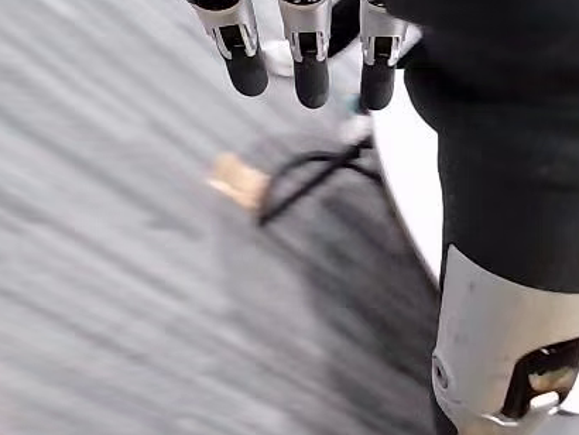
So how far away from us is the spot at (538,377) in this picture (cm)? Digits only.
9.4
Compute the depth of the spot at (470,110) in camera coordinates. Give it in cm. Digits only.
6.4
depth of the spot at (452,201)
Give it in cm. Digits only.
7.8
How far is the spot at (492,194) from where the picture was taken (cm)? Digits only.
6.9
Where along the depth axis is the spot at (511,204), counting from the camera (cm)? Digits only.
6.8
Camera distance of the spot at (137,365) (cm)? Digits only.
67.3
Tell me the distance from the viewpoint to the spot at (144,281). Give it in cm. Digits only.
74.1
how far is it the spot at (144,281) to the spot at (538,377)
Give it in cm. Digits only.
71.1
